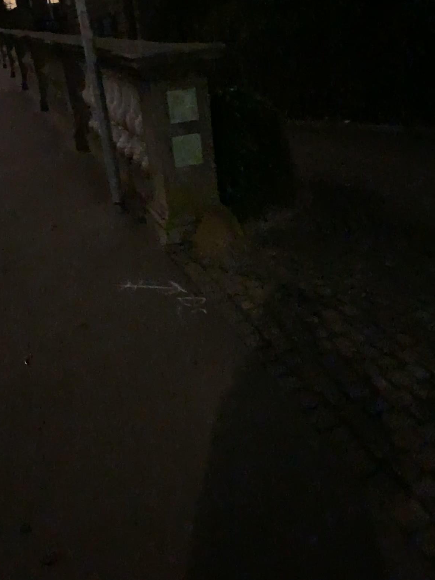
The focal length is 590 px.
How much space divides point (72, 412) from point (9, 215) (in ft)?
8.52

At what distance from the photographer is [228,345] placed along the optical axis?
247cm

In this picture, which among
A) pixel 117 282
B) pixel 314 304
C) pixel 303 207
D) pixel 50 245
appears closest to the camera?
pixel 314 304

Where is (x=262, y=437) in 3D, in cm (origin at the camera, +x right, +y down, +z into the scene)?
(15, 48, 195)

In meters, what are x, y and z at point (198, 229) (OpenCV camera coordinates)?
(-0.11, -0.35, 3.42)

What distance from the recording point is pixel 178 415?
2.08m

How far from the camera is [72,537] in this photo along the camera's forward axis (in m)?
1.66

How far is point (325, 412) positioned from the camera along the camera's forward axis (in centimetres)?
204

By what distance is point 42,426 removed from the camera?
211cm

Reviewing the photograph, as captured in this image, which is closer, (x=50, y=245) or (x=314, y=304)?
(x=314, y=304)

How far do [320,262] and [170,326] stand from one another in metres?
1.07

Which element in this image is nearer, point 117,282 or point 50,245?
point 117,282

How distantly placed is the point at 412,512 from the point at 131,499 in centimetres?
79

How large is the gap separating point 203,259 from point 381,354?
1237 millimetres

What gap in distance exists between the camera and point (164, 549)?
1.60 metres

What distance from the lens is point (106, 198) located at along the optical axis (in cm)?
437

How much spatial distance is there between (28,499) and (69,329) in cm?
101

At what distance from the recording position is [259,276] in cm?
308

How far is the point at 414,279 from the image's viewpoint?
10.2 feet

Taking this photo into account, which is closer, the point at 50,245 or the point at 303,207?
the point at 50,245

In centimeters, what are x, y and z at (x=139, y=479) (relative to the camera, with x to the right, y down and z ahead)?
(-24, 58, 184)

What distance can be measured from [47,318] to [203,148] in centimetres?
131

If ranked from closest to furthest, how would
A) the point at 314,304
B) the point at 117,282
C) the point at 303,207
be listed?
the point at 314,304 < the point at 117,282 < the point at 303,207
